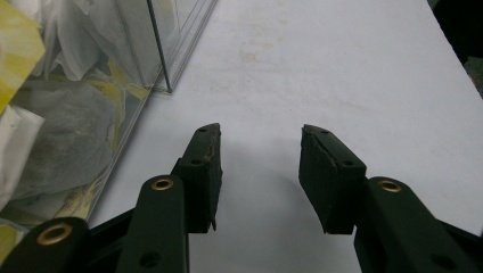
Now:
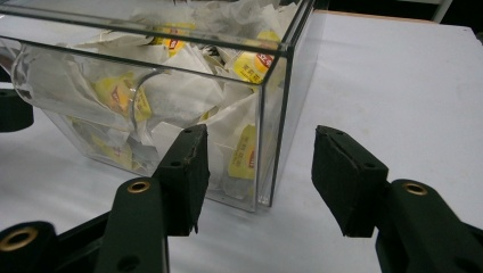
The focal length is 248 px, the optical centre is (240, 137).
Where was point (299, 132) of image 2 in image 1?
[211, 24]
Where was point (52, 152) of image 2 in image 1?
out of view
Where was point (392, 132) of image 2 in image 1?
[311, 22]
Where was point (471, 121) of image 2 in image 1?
[385, 12]
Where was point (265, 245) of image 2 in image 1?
[164, 131]
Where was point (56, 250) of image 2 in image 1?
on the gripper
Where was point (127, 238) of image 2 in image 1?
on the gripper
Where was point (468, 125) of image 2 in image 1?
[383, 15]
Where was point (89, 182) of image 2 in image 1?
out of view
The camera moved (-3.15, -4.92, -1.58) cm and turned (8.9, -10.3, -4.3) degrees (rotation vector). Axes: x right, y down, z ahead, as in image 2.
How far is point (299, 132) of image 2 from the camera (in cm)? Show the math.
In image 1: (211, 24)
Lens distortion: small
Corrected for the turn = (211, 24) rotated by (-8.9, 10.3, 4.3) degrees = (263, 68)
Parallax in y = 68 - 132 = -64 px
Pixels from centre = 68 - 137 = -69 px
Depth = (focal length * move down - pixels from centre * move ahead) / parallax = (248 * (-4.92) - (-69) * (-1.58)) / (-64) = (-1220.16 - 109.02) / (-64) = -1329.18 / (-64) = 20.8 cm
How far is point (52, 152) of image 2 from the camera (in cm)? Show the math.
In image 1: out of view, so can't triangulate
Estimated depth: about 19.9 cm
